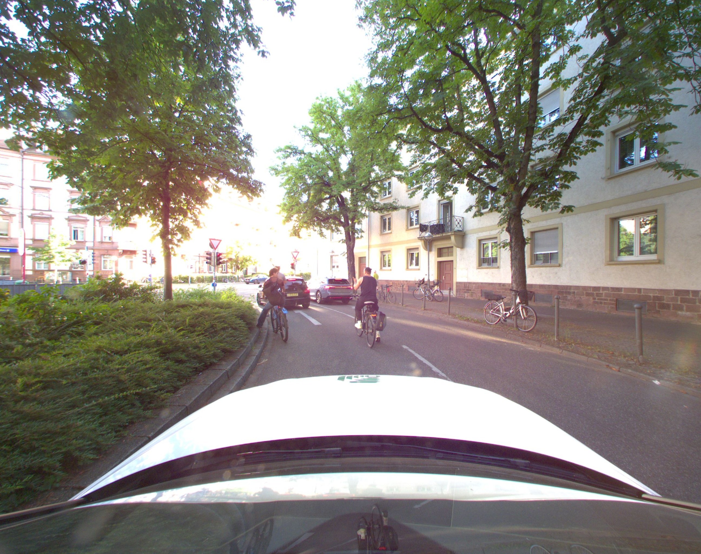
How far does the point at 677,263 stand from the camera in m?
7.65

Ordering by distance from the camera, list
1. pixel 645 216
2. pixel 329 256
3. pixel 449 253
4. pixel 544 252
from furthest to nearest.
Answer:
1. pixel 329 256
2. pixel 449 253
3. pixel 544 252
4. pixel 645 216

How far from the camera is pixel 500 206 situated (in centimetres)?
800

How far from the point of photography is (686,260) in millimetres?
7493

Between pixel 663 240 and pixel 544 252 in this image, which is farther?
pixel 544 252

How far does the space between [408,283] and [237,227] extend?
45111mm

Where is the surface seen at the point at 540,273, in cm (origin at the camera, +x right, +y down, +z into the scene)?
(830, -8, 1176)

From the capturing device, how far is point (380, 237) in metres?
22.7

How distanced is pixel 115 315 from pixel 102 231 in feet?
136

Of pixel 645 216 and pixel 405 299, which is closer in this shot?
pixel 645 216

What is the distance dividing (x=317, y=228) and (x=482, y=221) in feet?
45.1

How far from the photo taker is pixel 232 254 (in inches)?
1896

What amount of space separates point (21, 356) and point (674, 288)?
13858 mm

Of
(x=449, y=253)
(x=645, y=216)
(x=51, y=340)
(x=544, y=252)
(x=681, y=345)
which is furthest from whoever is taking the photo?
(x=449, y=253)

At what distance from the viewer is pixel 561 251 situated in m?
10.9

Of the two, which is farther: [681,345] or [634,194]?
[634,194]

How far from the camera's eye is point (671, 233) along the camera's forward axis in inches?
308

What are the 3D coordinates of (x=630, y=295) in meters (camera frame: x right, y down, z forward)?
(9.14, 0.65, 8.71)

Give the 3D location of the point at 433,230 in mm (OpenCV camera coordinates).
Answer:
(5058, -2867, 16895)

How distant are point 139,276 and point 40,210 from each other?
42.5 ft

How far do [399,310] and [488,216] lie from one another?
24.7ft

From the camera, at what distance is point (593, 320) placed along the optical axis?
826 centimetres

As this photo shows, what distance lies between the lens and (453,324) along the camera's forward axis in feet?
27.3
